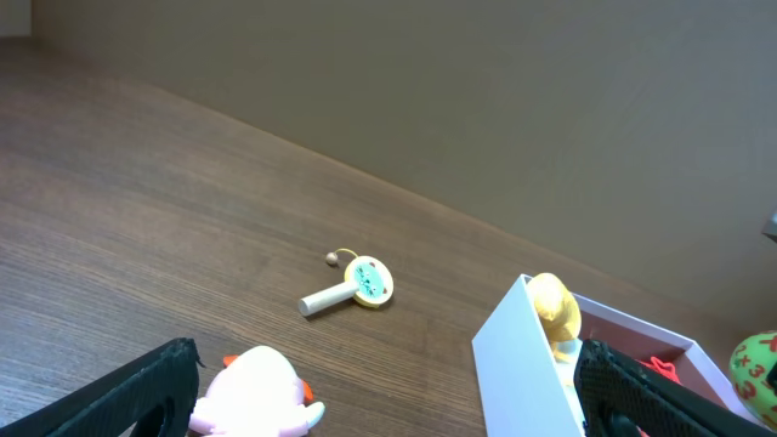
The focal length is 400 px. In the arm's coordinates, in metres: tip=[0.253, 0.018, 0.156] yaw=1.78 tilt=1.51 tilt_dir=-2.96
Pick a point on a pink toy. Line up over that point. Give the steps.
Pink toy: pixel (249, 407)
Where the gripper would land: below the picture
Gap right in the picture ≈ -0.024 m
Gap up in the picture ≈ 0.064 m
Picture right, in the arm's axes = (cos(yaw), sin(yaw)) = (cos(1.78), sin(1.78)) = (-0.208, 0.978)
Picture up, in the arm's axes = (-sin(yaw), cos(yaw)) = (-0.978, -0.208)
Move = gap right · picture right + gap up · picture up = -0.024 · (-0.208, 0.978) + 0.064 · (-0.978, -0.208) = (-0.058, -0.037) m
Target = tip + move = (0.253, 0.018) + (-0.058, -0.037) = (0.195, -0.019) m
Length of the move = √((-0.058)² + (-0.037)²) = 0.069 m
Lined up already (within 0.02 m)? 0.069 ≥ 0.02, so no
